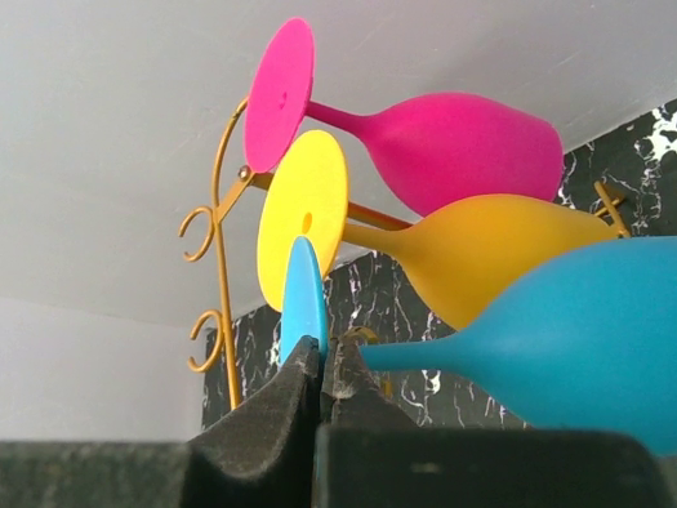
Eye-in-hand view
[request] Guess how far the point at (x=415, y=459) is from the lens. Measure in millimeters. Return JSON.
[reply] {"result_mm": 32}
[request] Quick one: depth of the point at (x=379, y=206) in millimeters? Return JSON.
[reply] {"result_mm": 663}
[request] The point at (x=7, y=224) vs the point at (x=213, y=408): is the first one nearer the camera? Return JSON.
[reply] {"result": true}
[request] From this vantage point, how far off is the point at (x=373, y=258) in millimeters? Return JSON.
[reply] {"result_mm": 739}
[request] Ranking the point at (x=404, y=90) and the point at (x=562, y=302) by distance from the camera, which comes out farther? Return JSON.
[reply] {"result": "point at (x=404, y=90)"}
